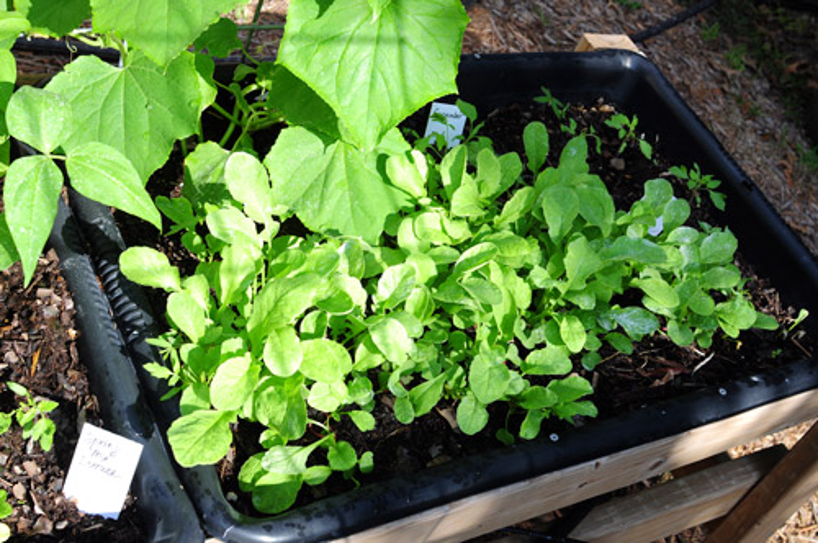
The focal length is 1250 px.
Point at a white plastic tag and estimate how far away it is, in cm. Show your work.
Pixel: (102, 471)
Endpoints: (92, 514), (110, 432)
Span in the image = √((110 − 92)² + (514 − 432)²) = 84 px
Real span ≈ 6.2 cm
Depth = focal length × real span ÷ span in the image = 1250 × 6.2 ÷ 84 = 92.3 cm
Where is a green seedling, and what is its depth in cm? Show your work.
Pixel: (701, 185)
Endpoints: (673, 167), (723, 203)
Span in the image = √((723 − 673)² + (203 − 167)²) = 62 px
Real span ≈ 6.2 cm
Depth = focal length × real span ÷ span in the image = 1250 × 6.2 ÷ 62 = 125.0 cm
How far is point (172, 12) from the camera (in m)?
0.91
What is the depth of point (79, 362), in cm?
101.7
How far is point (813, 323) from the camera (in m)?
1.19
